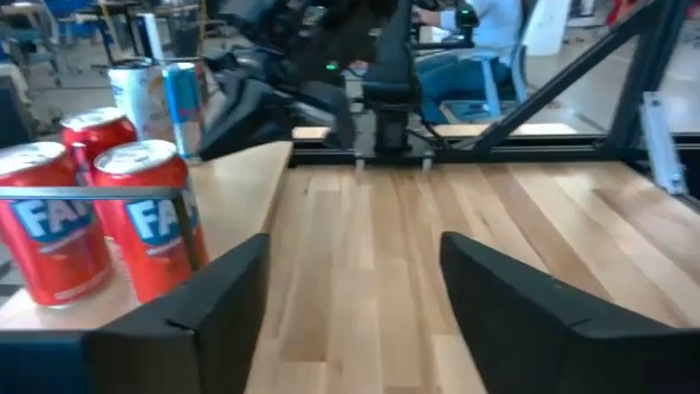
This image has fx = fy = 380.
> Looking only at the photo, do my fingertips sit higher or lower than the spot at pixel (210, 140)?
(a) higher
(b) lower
(b)
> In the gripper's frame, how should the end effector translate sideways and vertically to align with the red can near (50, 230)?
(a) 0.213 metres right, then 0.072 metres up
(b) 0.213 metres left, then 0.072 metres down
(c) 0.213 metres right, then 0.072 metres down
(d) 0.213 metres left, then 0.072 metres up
(b)
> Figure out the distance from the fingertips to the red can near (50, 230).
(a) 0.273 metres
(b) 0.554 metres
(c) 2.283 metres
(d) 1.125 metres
(a)
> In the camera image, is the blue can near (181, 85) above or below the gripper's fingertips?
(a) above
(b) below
(a)
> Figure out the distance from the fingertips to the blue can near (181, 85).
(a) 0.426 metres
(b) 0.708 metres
(a)
